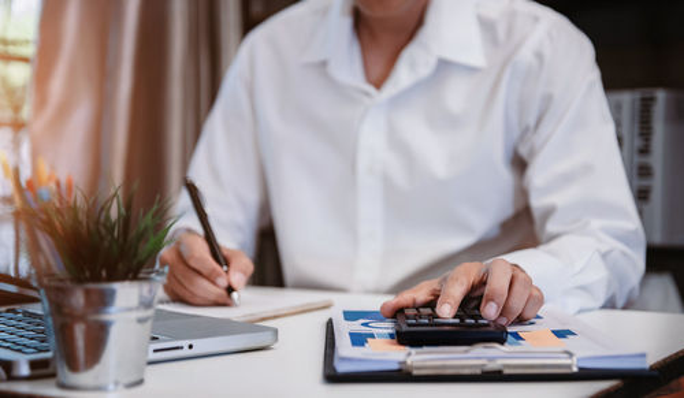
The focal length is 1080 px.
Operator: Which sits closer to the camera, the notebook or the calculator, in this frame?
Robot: calculator
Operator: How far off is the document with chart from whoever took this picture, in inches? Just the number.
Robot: 30.1
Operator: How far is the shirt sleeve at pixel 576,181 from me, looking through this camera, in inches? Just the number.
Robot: 46.3
